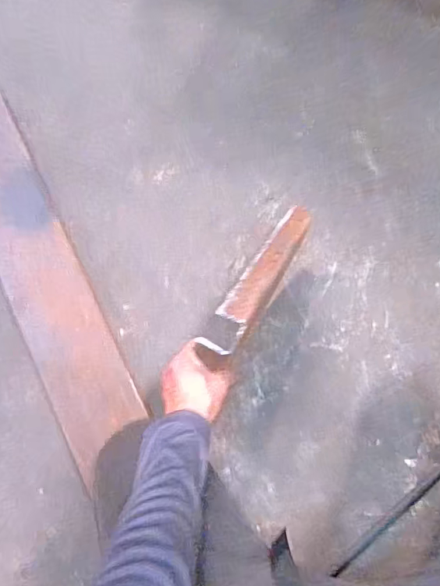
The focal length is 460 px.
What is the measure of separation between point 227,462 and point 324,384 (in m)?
0.209

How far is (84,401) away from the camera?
2.277 feet

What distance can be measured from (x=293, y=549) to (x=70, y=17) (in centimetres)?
116.1

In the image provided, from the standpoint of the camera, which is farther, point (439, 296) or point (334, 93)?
point (334, 93)

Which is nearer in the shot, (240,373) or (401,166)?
(240,373)

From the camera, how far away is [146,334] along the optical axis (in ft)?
2.636

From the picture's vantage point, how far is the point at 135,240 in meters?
0.862

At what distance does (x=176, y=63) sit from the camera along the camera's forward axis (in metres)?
1.051

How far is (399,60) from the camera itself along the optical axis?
100.3cm

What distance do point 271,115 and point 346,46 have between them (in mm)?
241

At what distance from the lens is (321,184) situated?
89.7 cm

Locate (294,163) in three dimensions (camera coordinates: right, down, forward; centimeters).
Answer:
(14.2, -24.3, 90.6)

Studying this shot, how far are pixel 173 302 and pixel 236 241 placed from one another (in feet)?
0.529

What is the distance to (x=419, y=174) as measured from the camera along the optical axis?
914 millimetres

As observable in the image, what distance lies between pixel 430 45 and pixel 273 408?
32.62 inches

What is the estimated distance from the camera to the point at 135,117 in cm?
98.3

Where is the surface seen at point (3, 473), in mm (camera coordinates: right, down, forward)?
(-346, 290, 729)

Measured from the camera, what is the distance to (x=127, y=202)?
890mm

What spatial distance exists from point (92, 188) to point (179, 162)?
0.569 ft

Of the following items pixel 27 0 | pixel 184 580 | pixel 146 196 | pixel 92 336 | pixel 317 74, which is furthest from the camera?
pixel 27 0

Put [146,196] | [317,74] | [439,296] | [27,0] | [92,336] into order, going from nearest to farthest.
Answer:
[92,336]
[439,296]
[146,196]
[317,74]
[27,0]

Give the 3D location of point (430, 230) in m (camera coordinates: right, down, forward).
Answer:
(0.394, -0.114, 0.864)
